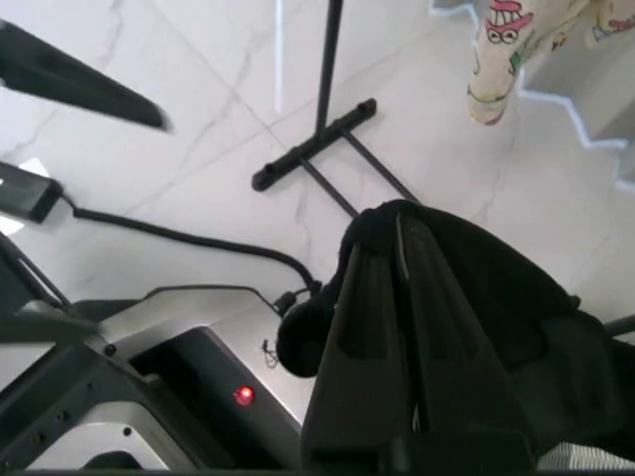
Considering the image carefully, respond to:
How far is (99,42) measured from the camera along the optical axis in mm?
1151

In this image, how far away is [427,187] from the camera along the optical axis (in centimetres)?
108.4

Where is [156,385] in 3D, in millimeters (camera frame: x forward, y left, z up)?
(491, 178, -165)

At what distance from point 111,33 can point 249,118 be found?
0.438 meters

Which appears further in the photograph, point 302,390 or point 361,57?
point 361,57

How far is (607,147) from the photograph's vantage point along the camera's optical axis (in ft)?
3.571

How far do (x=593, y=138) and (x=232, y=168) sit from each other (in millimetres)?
906

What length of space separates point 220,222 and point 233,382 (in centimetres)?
44.5

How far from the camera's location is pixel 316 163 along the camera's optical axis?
43.09 inches

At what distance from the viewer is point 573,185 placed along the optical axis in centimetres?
108.3

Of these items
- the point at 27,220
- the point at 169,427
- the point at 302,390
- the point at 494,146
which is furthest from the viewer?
the point at 494,146

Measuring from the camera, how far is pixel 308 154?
42.19 inches

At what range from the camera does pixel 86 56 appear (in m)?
1.130

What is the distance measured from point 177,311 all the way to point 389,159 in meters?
0.667

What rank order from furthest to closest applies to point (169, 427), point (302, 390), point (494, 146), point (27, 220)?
point (494, 146), point (27, 220), point (302, 390), point (169, 427)

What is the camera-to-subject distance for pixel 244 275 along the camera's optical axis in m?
0.969

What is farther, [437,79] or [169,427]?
[437,79]

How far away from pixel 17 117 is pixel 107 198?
0.305 meters

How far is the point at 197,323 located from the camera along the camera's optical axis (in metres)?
0.690

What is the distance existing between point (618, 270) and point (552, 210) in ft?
0.723

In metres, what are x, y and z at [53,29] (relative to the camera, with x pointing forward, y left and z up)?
(1.145, 0.674, 0.536)

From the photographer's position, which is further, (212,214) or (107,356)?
(212,214)

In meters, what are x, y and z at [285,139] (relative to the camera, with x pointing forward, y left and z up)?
(1.106, 0.079, 0.252)
